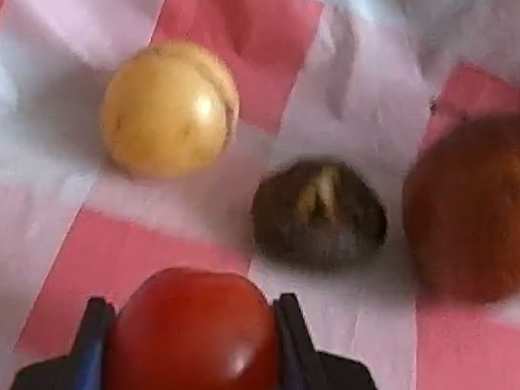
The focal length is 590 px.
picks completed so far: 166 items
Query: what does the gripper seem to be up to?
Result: it looks like it's picking up or putting down a round red item.
Query: Please work out how wide the yellow fruit at pixel x=169, y=122 is.
Result: 4.4 cm
Query: Set the gripper width for the small dark fruit at pixel x=319, y=212: how wide is it?
Result: 4.3 cm
Query: What depth would a depth sensor at the camera report for the small dark fruit at pixel x=319, y=212?
Result: 17.3 cm
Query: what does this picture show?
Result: a gripper's dark fingers are around a shiny red tomato-like thing, with a yellow round item, a small dark one and a reddish-brown one lying nearby on a checked cloth.
Query: What's the 3D distance the red tomato at pixel x=192, y=368 to the yellow fruit at pixel x=169, y=122?
Result: 9.2 cm
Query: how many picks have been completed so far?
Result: 166 items have been picked so far.
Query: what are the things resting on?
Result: a red and white checked cloth
